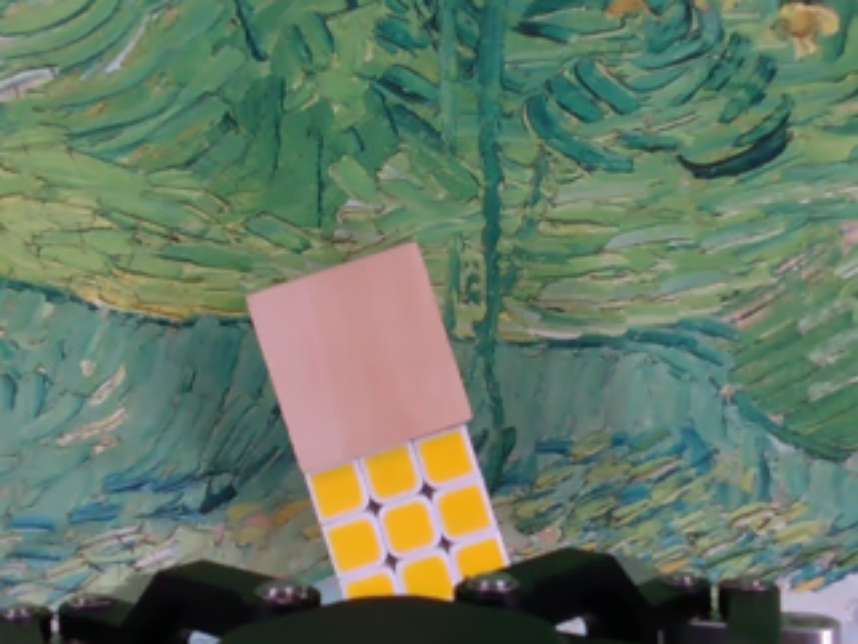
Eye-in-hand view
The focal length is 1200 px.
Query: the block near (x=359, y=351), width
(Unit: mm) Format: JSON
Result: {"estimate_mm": 58}
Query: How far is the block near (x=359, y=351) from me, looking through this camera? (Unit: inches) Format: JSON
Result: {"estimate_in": 15.4}
